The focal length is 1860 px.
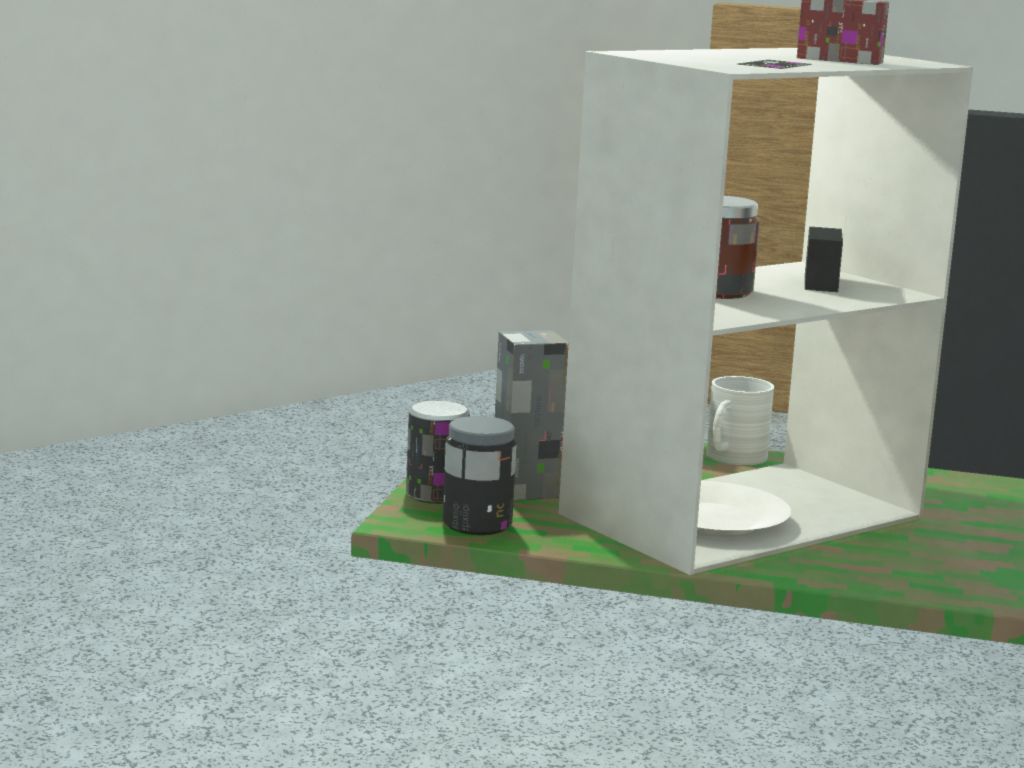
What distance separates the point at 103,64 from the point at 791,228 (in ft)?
6.05

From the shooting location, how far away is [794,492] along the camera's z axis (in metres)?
2.32

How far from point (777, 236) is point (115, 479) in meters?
1.88

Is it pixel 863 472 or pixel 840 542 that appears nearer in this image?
pixel 840 542

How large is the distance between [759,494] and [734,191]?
2.82 metres

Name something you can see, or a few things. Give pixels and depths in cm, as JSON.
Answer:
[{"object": "box", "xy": [533, 407], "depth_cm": 223.1}]

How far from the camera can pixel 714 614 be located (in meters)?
3.65

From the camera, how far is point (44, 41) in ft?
13.92

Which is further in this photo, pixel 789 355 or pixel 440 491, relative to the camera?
pixel 789 355

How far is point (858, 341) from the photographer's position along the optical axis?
230.8cm

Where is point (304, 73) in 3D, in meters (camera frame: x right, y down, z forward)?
(-0.529, -0.791, 4.729)

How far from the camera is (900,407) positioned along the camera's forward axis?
2.27 m

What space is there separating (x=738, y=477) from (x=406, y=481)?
43.4 centimetres

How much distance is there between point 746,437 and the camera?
243.2 cm

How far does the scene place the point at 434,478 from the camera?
7.275 feet

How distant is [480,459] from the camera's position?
2.10 m

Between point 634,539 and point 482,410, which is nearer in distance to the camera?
point 634,539

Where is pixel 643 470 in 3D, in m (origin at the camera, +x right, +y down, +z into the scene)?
(0.148, 0.097, 2.082)
